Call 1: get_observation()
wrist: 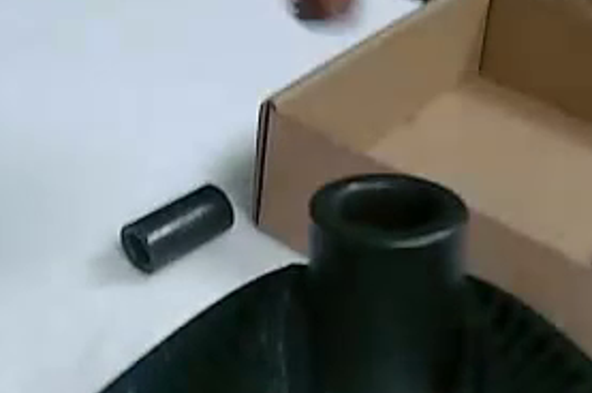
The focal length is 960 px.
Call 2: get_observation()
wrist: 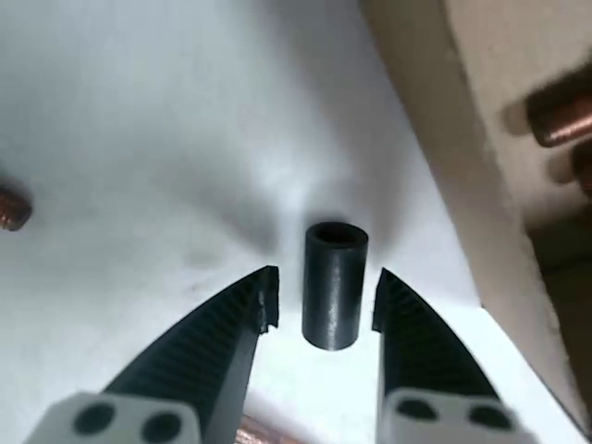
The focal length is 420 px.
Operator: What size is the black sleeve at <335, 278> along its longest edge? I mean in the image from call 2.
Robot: 1.4 in
